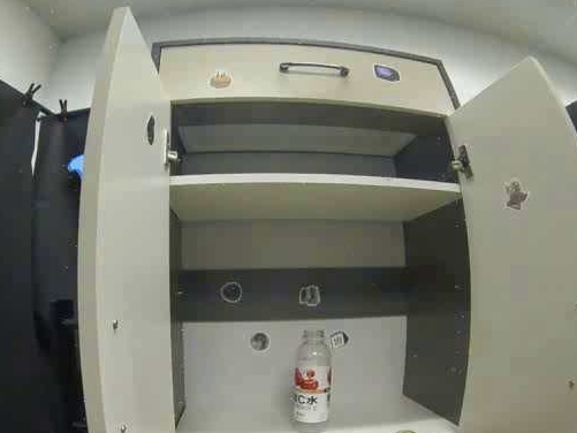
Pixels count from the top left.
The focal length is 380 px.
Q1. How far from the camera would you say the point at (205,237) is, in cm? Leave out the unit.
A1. 72.4

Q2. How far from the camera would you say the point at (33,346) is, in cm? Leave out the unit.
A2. 78.9

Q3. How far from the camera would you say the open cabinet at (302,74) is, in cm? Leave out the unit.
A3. 55.2

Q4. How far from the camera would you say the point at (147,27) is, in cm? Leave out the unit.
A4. 157.9

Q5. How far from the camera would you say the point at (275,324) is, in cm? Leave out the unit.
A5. 70.6

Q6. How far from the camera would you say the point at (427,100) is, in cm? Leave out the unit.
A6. 57.1

